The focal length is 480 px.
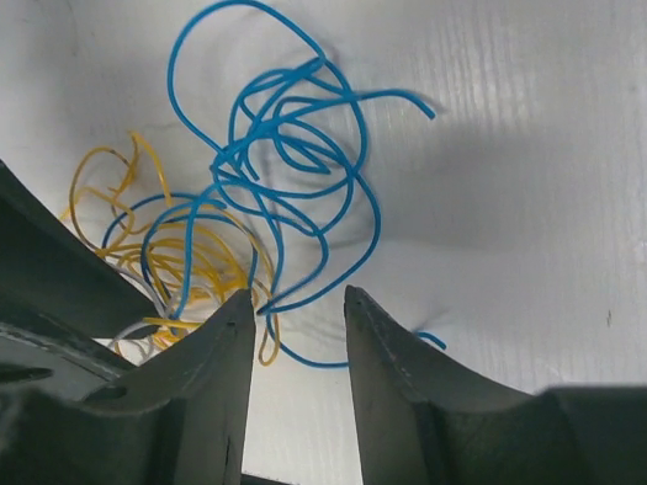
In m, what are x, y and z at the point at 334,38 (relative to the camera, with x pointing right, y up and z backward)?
(0.004, 0.070, -0.164)

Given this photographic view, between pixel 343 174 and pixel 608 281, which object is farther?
pixel 343 174

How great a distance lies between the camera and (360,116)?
0.544ft

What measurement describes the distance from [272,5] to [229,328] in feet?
0.400

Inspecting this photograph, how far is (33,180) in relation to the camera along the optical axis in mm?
243

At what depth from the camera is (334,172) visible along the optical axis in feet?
0.577

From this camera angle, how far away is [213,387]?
0.083 m

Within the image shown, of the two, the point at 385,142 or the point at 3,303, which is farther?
the point at 385,142

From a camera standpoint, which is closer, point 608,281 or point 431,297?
point 608,281

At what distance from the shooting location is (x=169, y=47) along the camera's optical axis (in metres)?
0.191

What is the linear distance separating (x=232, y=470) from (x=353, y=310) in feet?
0.166

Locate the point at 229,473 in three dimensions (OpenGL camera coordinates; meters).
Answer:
(-0.020, -0.049, -0.099)

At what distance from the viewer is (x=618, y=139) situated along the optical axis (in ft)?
0.459

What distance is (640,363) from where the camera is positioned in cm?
15.3

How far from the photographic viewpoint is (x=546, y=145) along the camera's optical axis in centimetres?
14.8

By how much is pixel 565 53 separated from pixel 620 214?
0.050m

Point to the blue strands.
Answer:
(279, 148)

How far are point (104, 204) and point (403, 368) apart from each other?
0.631 feet
